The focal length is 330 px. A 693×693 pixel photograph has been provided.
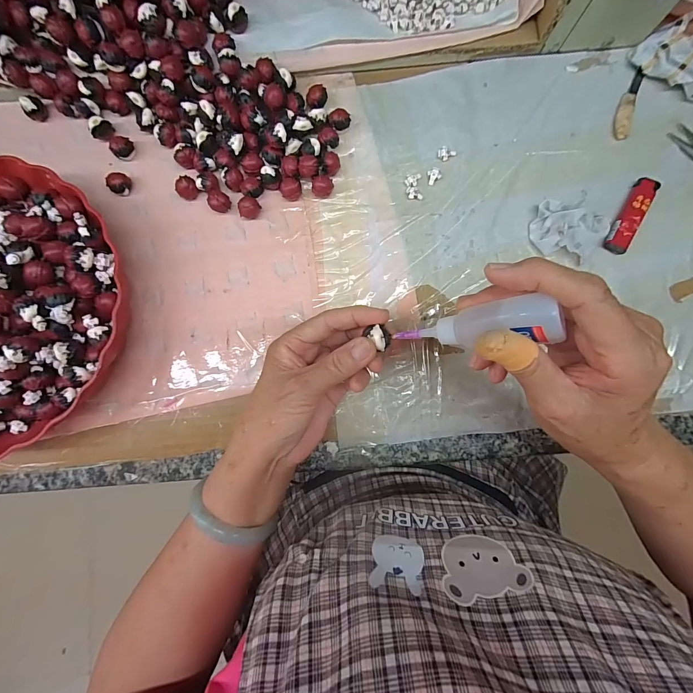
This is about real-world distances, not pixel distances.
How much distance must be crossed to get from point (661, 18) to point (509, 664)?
1.722 ft

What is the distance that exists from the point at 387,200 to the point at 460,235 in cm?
7.7

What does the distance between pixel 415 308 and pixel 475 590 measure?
8.12 inches

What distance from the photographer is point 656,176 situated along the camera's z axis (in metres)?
0.30

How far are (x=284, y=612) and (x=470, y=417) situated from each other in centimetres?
20.1

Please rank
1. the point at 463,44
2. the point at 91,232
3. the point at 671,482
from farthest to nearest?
the point at 463,44, the point at 91,232, the point at 671,482

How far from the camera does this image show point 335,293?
30.6 centimetres

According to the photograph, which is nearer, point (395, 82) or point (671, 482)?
point (671, 482)

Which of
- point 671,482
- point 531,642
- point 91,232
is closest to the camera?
point 531,642

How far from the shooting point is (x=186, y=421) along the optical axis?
30.5cm

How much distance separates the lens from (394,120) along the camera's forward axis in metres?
0.32

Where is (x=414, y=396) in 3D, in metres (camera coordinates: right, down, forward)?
(0.062, 0.044, 0.303)

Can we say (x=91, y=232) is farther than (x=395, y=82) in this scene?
No

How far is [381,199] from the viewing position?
31.4 cm

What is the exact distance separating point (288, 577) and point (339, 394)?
4.78 inches

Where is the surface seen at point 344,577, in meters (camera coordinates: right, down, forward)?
(-0.001, 0.135, 0.203)

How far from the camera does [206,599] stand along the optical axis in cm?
23.9

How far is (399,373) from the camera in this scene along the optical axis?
303 mm

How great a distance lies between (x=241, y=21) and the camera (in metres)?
0.30

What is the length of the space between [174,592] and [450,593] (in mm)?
183

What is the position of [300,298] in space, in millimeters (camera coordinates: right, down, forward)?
(-43, -46, 308)

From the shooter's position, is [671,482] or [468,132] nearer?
[671,482]

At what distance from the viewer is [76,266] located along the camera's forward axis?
27.1cm
